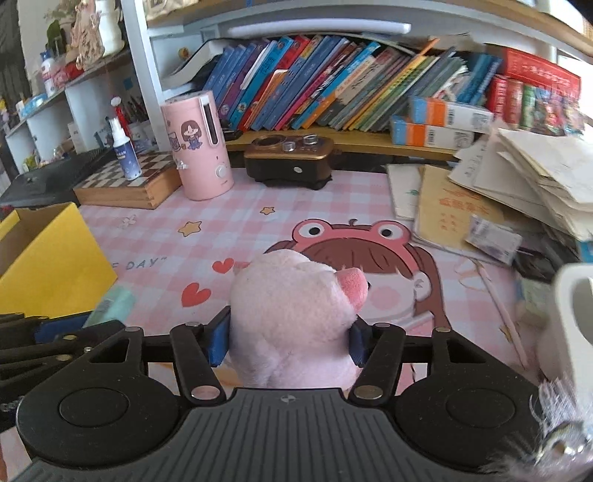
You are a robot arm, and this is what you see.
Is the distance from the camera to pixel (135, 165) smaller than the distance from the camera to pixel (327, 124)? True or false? true
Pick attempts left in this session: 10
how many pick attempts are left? 10 pick attempts
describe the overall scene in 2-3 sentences A black gripper is holding a soft pink toy over a desk with a pink checked cover that has a cartoon girl printed on it. A shelf behind holds a long row of books, with loose papers piled on the right. A yellow box sits on the left, near a pink cylinder with cartoon stickers.
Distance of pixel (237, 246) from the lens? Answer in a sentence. Pixel (237, 246) sits 32.3cm from the camera.
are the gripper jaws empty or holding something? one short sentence They're holding something soft between them.
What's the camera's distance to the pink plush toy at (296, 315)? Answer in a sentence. Seen from the camera, the pink plush toy at (296, 315) lies at a depth of 10.8cm.
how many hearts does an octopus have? Three hearts
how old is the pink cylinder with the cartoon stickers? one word Unknown
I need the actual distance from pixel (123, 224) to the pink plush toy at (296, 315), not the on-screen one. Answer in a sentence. A string stretched from pixel (123, 224) to the pink plush toy at (296, 315) would measure 40.5cm.
